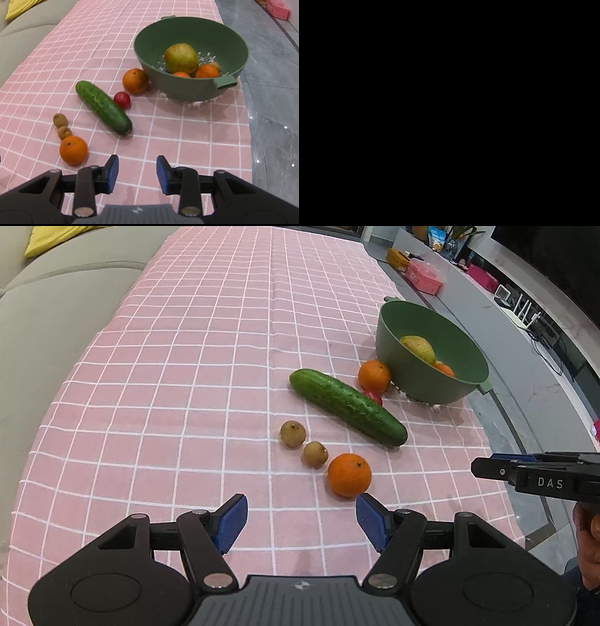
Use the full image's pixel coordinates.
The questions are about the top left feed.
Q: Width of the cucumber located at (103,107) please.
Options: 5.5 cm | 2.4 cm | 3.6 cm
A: 3.6 cm
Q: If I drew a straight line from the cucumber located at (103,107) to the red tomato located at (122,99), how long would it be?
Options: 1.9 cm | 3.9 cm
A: 3.9 cm
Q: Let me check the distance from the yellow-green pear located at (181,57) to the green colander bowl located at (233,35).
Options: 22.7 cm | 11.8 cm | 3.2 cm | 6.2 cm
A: 11.8 cm
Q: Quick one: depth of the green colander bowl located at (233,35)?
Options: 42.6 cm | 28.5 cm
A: 28.5 cm
